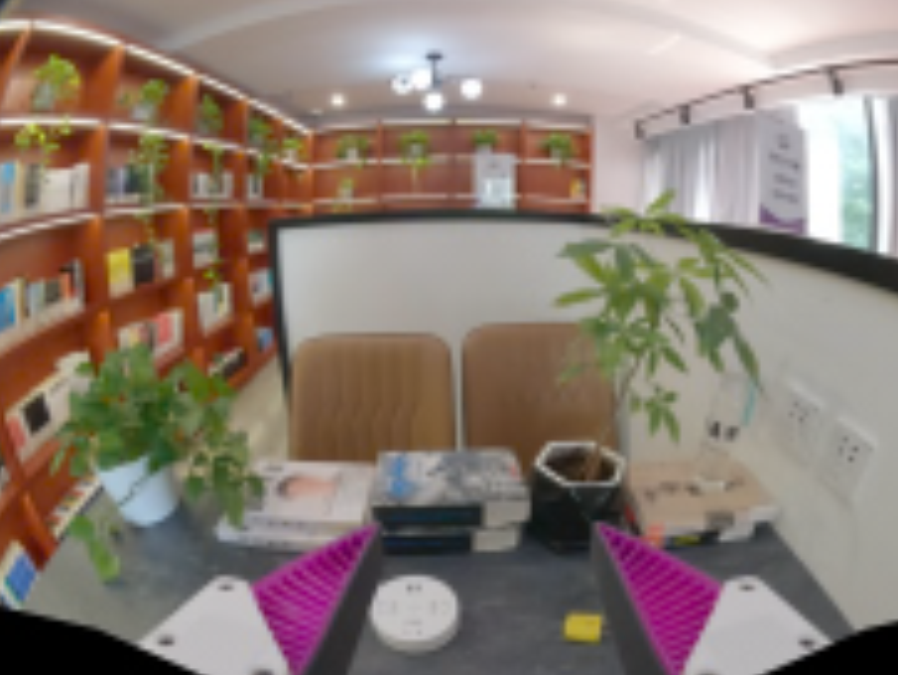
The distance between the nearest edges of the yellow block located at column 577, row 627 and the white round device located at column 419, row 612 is 11.9 cm.
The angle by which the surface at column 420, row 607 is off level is 1 degree.
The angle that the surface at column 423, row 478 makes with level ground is 1 degree.
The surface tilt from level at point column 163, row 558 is 0 degrees.
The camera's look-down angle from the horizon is 18 degrees.
